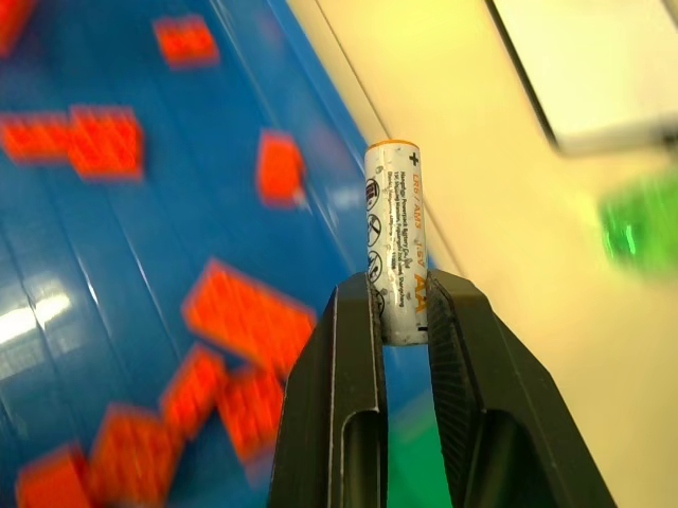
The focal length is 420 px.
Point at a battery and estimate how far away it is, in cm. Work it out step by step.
Location: (396, 237)
Endpoints: (394, 140), (400, 344)
Span in the image = √((400 - 394)² + (344 - 140)²) = 204 px
True span ≈ 4.9 cm
Distance = focal length × true span / span in the image = 420 × 4.9 / 204 = 10.1 cm
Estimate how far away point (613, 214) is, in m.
0.31
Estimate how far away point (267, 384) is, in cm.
19.9
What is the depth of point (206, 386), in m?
0.19
